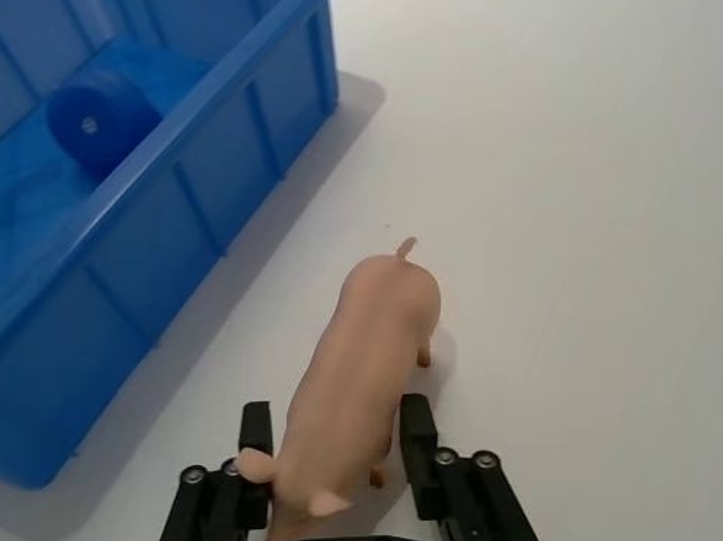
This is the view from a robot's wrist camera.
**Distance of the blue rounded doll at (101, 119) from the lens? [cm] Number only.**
24.5

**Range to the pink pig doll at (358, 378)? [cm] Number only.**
15.5

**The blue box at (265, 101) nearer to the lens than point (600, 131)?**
yes

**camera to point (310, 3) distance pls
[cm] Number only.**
21.9

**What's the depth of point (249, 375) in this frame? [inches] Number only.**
8.1

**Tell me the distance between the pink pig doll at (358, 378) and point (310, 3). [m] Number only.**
0.148

